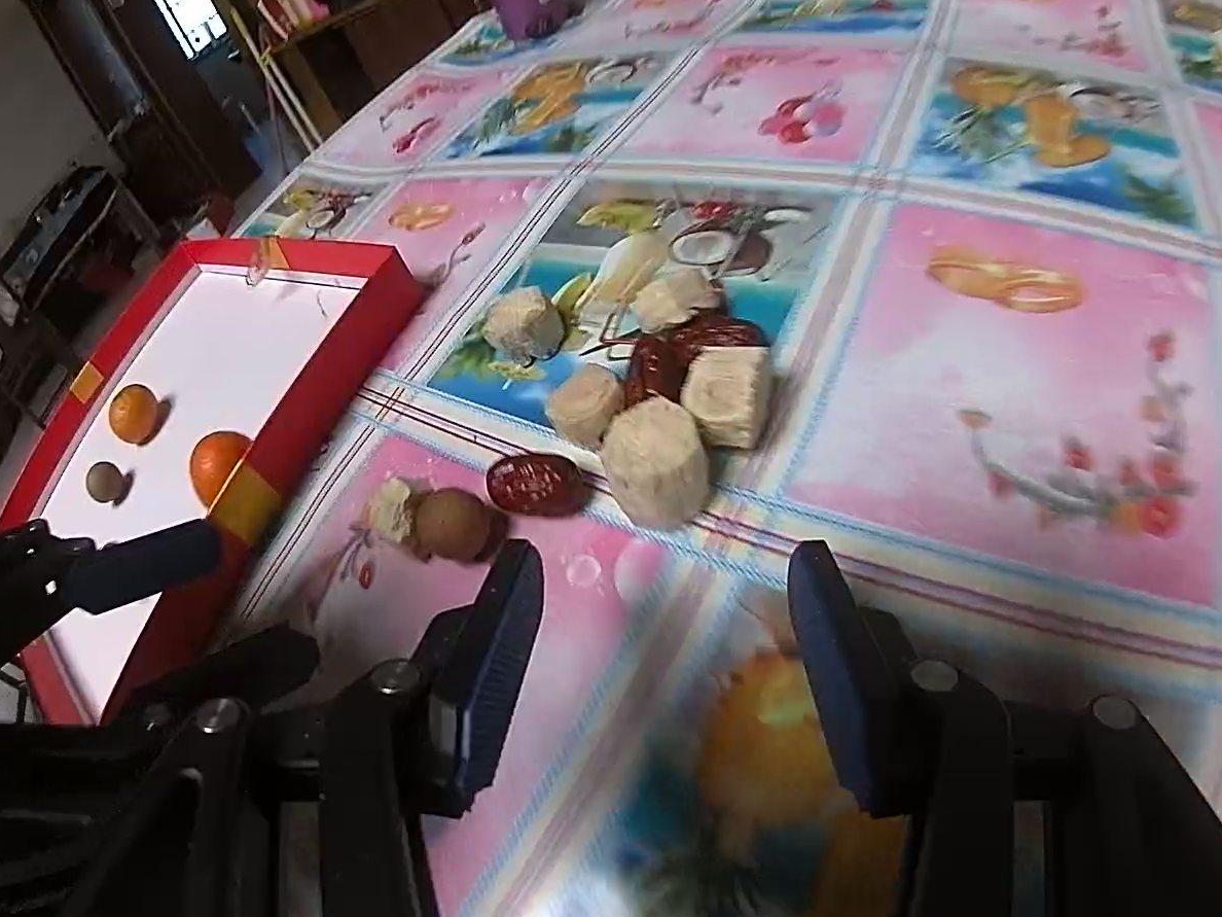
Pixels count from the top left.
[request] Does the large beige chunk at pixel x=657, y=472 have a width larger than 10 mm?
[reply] Yes.
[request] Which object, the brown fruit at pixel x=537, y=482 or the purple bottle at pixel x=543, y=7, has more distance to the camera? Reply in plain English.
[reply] The purple bottle sits farther back.
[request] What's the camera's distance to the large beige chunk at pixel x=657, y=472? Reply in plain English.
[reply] It's roughly 149 mm from the lens.
